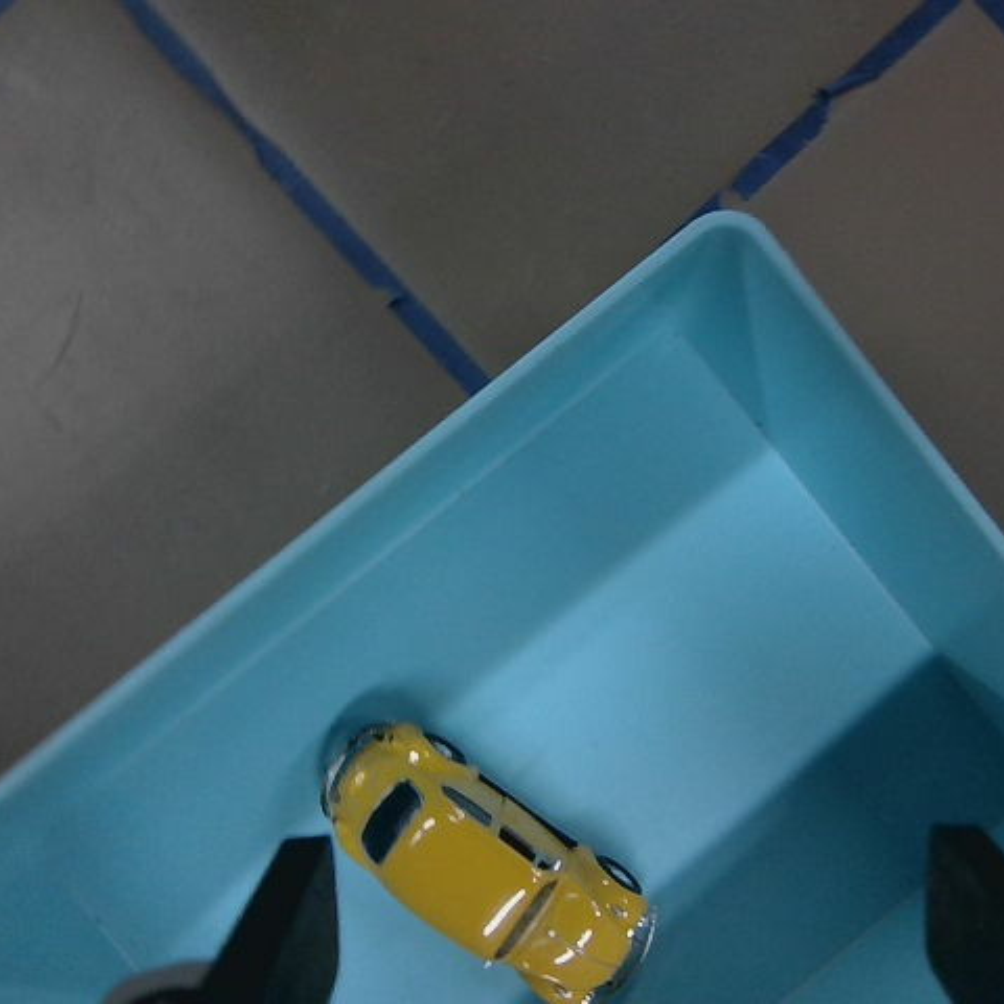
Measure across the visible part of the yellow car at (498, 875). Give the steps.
True size: about 12.8 cm
Edge pixels: (333, 757), (632, 971)
Apparent size = sqrt((632 - 333)^2 + (971 - 757)^2) = 368 px
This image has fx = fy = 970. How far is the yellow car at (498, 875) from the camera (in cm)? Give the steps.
Distance = focal length * true size / apparent size = 970 * 12.8 / 368 = 33.7 cm
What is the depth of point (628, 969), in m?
0.338
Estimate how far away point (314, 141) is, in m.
0.360
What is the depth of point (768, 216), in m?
0.362
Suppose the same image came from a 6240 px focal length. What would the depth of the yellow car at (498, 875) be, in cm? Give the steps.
Distance = focal length * true size / apparent size = 6240 * 12.8 / 368 = 217.0 cm
